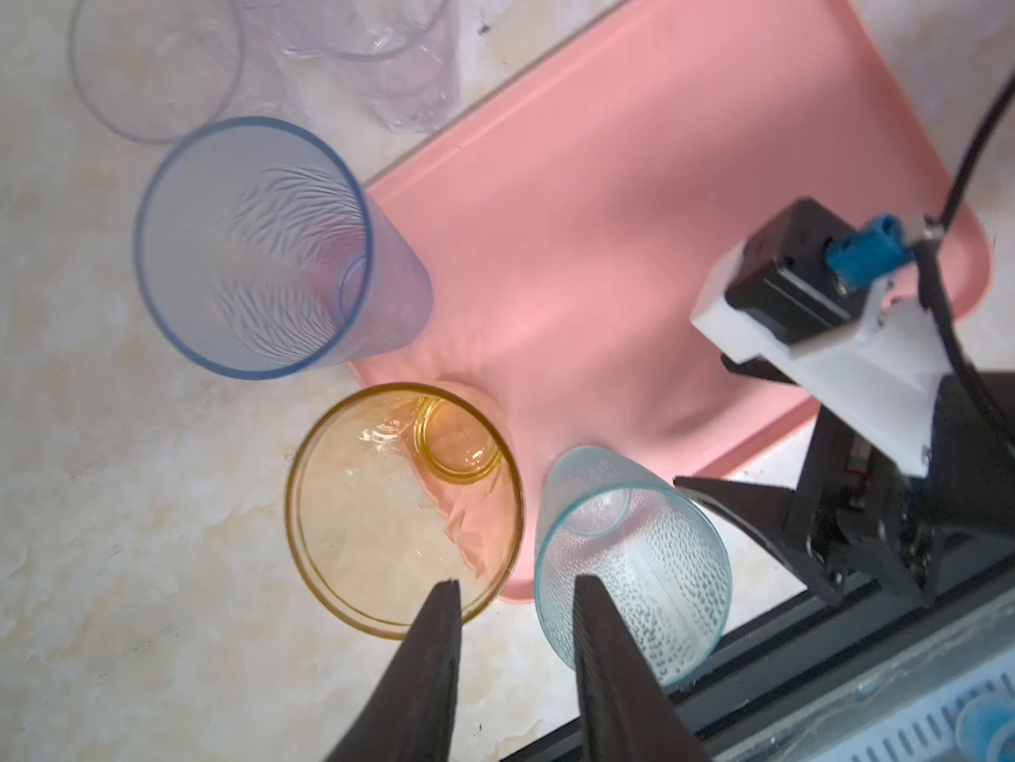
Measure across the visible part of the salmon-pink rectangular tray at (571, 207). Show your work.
True size ≈ 33.0 cm
Edges: (460, 381), (901, 90)
Size in pixels = √((901 - 460)² + (381 - 90)²) = 528 px
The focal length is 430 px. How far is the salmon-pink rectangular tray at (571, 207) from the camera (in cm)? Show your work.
Depth = focal length · true size / size in pixels = 430 · 33.0 / 528 = 26.9 cm
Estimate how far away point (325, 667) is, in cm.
29.4
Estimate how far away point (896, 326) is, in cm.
13.3
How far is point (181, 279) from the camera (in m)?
0.157
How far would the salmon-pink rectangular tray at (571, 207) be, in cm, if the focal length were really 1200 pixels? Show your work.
Depth = focal length · true size / size in pixels = 1200 · 33.0 / 528 = 75.0 cm
